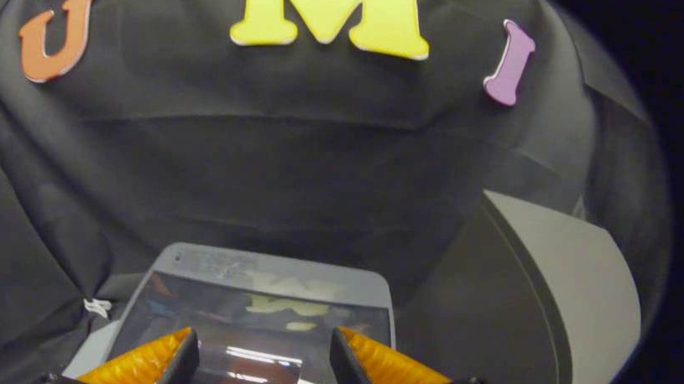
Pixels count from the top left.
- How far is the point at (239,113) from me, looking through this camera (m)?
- 0.497 m
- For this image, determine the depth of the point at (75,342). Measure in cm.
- 50.1 cm
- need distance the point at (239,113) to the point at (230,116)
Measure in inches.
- 0.8 in
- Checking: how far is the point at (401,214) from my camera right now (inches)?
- 27.5 in
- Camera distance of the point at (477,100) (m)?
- 0.537 m
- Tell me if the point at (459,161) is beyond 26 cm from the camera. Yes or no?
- Yes
